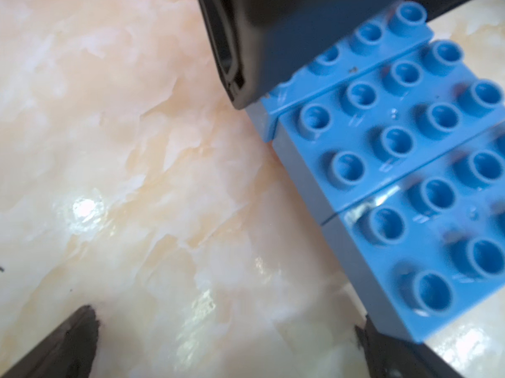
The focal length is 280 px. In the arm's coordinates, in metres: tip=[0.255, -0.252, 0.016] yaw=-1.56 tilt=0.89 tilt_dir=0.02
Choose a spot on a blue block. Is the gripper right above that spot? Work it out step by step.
Blue block: pixel (392, 118)
Going straight down, the gripper lands at: (233, 316)
Error right in the picture: about 0.046 m
Error up in the picture: about 0.050 m
Picture right, in the arm's axes = (cos(yaw), sin(yaw)) = (cos(-1.56), sin(-1.56)) = (0.011, -1.000)
Picture up, in the arm's axes = (-sin(yaw), cos(yaw)) = (1.000, 0.011)
Move = error right * picture right + error up * picture up = 0.046 * (0.011, -1.000) + 0.050 * (1.000, 0.011) = (0.051, -0.045) m
Target = tip + move = (0.255, -0.252) + (0.051, -0.045) = (0.306, -0.297) m
Length of the move = sqrt(0.051^2 + (-0.045)^2) = 0.068 m
Lined up (within 0.02 m)? 0.068 >= 0.02, so no
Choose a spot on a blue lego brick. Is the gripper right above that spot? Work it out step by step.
Blue lego brick: pixel (431, 243)
Going straight down, the gripper lands at: (233, 316)
Error right in the picture: about 0.047 m
Error up in the picture: about 0.016 m
Picture right, in the arm's axes = (cos(yaw), sin(yaw)) = (cos(-1.56), sin(-1.56)) = (0.011, -1.000)
Picture up, in the arm's axes = (-sin(yaw), cos(yaw)) = (1.000, 0.011)
Move = error right * picture right + error up * picture up = 0.047 * (0.011, -1.000) + 0.016 * (1.000, 0.011) = (0.017, -0.047) m
Target = tip + move = (0.255, -0.252) + (0.017, -0.047) = (0.272, -0.299) m
Length of the move = sqrt(0.017^2 + (-0.047)^2) = 0.050 m
Lined up (within 0.02 m)? 0.050 >= 0.02, so no
